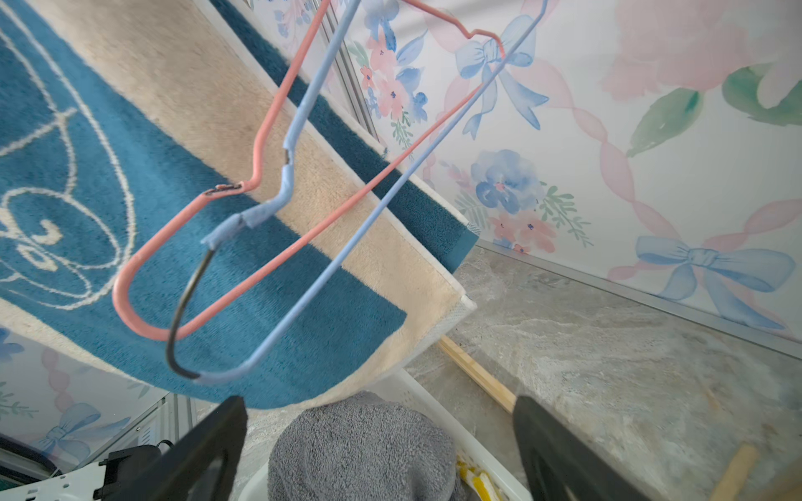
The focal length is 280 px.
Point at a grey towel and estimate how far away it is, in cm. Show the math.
Position in the image: (360, 447)
Opposite edges: (275, 446), (453, 446)
Size in the image = 453 - 275 = 178 px
Physical size ~ 18.8 cm
Distance from the camera = focal length * physical size / size in the image = 280 * 18.8 / 178 = 29.6 cm
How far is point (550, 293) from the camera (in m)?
0.52
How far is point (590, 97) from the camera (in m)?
0.39
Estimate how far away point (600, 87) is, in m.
0.37
